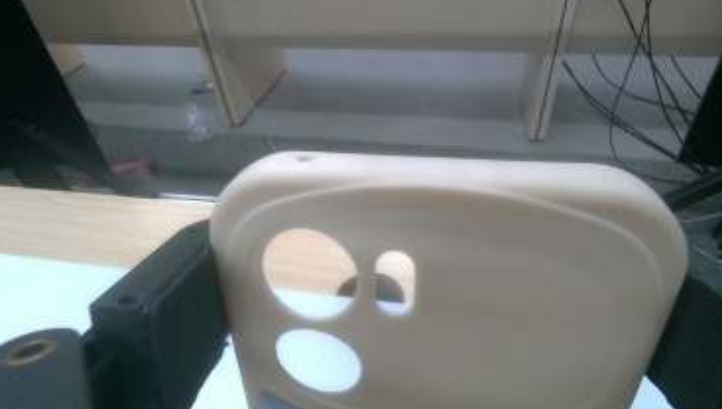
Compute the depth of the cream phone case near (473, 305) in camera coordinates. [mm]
76
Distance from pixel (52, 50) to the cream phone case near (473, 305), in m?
2.777
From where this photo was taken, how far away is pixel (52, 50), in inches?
87.1
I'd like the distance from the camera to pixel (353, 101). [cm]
188.2
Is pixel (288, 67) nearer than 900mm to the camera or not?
No
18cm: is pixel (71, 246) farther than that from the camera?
Yes
